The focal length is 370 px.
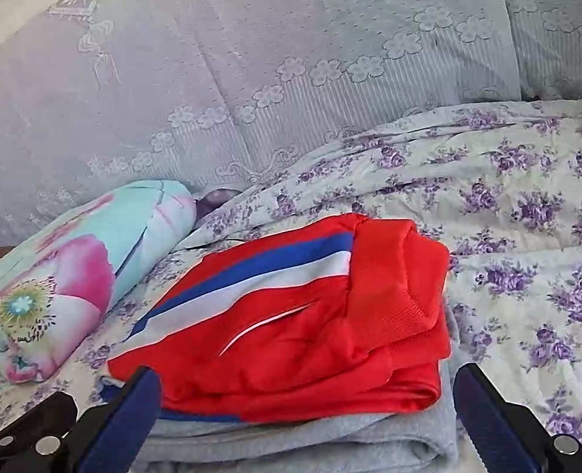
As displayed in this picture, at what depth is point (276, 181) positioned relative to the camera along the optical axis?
0.55 m

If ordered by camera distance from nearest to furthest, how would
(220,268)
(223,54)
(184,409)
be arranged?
1. (184,409)
2. (220,268)
3. (223,54)

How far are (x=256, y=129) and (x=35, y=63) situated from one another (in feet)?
1.85

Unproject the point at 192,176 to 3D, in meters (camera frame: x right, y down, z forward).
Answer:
(-0.184, -0.114, 0.663)

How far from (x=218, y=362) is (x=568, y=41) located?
1.930ft

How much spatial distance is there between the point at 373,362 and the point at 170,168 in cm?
59.0

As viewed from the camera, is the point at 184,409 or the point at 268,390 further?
the point at 184,409

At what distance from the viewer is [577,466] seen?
0.05 meters

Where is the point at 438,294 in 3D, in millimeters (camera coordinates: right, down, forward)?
(83, 32, 191)

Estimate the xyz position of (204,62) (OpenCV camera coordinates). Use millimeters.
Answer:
(-150, -299, 565)

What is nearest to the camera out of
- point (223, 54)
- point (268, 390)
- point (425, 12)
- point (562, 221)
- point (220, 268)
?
point (268, 390)

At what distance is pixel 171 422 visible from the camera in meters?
0.21

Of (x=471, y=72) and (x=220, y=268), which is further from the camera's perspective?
(x=471, y=72)

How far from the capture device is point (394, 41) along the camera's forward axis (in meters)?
0.44

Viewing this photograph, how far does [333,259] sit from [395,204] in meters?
0.23

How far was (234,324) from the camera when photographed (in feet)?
0.76

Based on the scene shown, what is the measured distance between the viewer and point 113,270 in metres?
0.47

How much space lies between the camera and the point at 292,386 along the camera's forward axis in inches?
7.06

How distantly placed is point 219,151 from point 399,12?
1.244 ft

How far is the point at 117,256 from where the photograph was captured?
48.4cm

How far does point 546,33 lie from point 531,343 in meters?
0.43

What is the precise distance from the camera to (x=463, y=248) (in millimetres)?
370
